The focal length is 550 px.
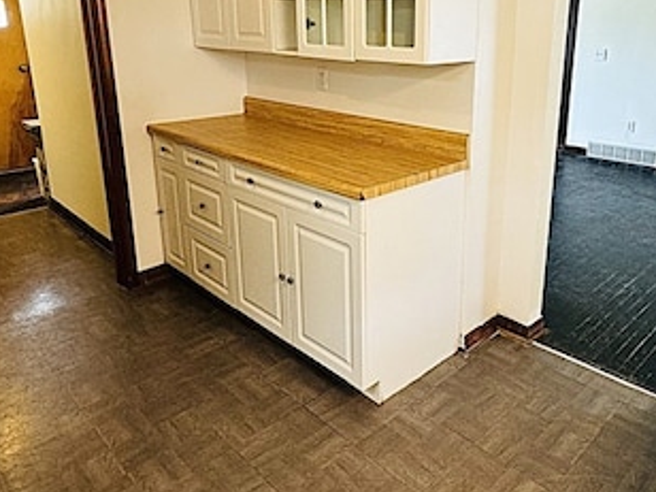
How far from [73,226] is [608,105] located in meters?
5.09

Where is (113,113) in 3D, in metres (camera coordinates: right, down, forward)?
(-1.07, -0.70, 2.91)

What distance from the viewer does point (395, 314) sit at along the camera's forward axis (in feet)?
7.06

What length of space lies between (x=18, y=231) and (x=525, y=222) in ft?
11.4

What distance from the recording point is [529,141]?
2237mm

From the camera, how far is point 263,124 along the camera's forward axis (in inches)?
122

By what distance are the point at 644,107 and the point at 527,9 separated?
390 cm

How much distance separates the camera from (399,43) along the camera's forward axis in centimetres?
203

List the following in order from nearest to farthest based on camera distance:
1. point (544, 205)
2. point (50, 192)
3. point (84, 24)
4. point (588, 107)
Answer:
point (544, 205)
point (84, 24)
point (50, 192)
point (588, 107)

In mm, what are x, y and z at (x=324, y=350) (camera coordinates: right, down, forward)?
(10, 391, 2290)

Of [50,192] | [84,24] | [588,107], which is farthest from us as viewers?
[588,107]

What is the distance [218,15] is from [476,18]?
1.44 m

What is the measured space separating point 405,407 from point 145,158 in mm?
1913

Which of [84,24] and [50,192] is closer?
[84,24]

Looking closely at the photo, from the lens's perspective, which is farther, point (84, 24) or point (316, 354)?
point (84, 24)

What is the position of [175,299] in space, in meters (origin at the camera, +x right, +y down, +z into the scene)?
(-0.77, 0.25, 3.13)

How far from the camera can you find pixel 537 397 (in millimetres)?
2214

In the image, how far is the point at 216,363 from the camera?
2.57 meters

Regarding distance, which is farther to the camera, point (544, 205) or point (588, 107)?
point (588, 107)

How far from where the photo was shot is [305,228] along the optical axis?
2171 mm

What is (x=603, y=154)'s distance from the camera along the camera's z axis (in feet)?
18.3

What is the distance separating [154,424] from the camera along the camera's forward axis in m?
2.25

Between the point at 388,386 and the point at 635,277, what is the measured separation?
5.81 ft
